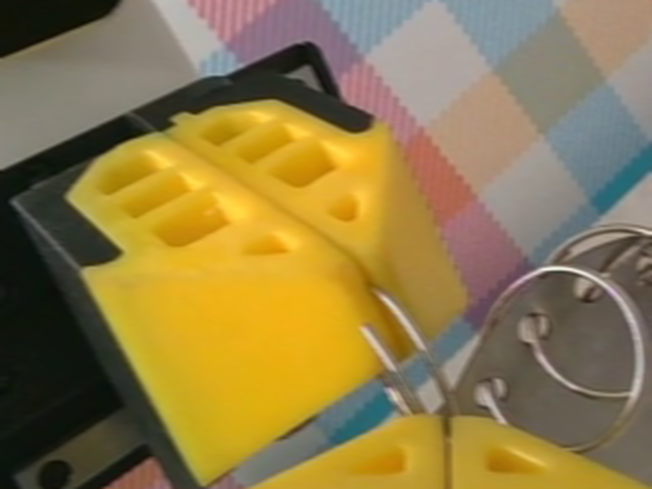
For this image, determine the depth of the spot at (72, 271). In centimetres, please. Approximately 12.2 cm.
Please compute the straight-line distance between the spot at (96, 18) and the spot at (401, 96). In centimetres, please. Approximately 61.8 cm.
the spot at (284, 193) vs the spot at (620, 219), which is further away The spot at (620, 219).
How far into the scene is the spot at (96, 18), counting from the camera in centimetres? Approximately 16.8 cm.
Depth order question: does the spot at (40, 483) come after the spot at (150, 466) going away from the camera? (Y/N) N.
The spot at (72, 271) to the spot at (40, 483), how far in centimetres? Approximately 6.9 cm.
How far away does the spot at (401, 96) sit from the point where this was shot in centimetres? Approximately 76.9 cm.
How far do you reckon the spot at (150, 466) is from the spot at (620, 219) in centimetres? Approximately 48.2 cm.
